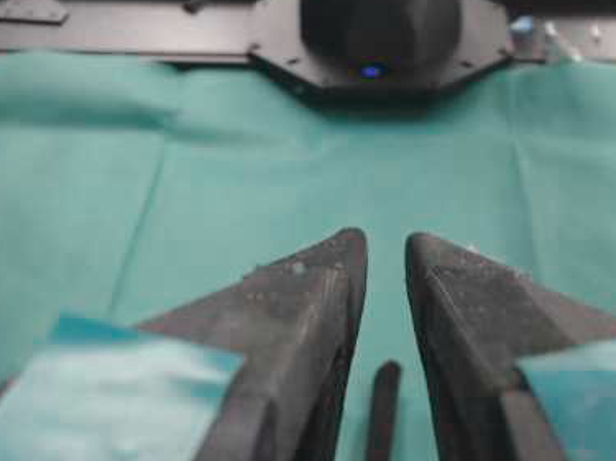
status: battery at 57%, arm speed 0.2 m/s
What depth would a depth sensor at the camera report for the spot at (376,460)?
around 464 millimetres

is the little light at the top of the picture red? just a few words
no, it's blue

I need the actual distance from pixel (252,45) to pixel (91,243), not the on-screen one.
around 233 millimetres

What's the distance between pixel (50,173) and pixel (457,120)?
around 273 millimetres

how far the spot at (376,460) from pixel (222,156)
around 282 millimetres

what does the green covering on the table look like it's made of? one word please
fabric

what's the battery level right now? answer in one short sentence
the battery is at 57%.

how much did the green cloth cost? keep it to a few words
can't tell from the photo

